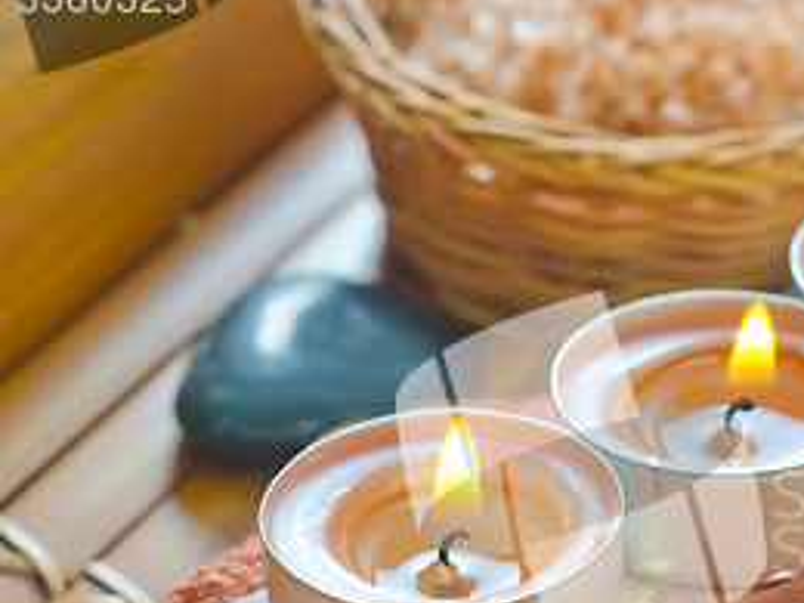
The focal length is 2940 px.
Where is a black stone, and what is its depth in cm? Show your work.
Location: (301, 363)
Edges: (177, 415), (437, 313)
Size in the image = sqrt((437 - 177)**2 + (415 - 313)**2) = 279 px
Real size ~ 3.7 cm
Depth = focal length * real size / size in the image = 2940 * 3.7 / 279 = 39.0 cm
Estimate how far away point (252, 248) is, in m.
0.424
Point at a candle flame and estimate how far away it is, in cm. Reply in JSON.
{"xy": [459, 468], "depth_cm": 32.4}
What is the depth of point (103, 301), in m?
0.412
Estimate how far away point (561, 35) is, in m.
0.399
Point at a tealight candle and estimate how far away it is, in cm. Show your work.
Location: (443, 564)
Edges: (270, 592), (620, 539)
Size in the image = sqrt((620 - 270)**2 + (592 - 539)**2) = 354 px
Real size ~ 3.9 cm
Depth = focal length * real size / size in the image = 2940 * 3.9 / 354 = 32.4 cm
